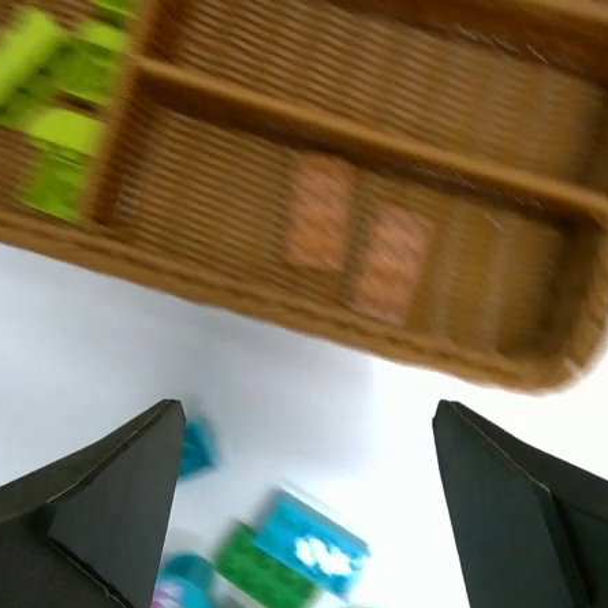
> What is the forward (approach-axis) distance from the jaw tips to the wicker tray at (478, 140)?
21.2cm.
> Which side would I find the wicker tray at (478, 140) on relative to my fingers, left or right?
Right.
> If the gripper moves 1cm in the direction it points, is it still short of the small teal brick at (297, 533), or not? Write 1 for yes and 0 for no.
1
> If I wanted my jaws lined up with the small teal brick at (297, 533), how far would I slide sideways?
0.9cm to the left.
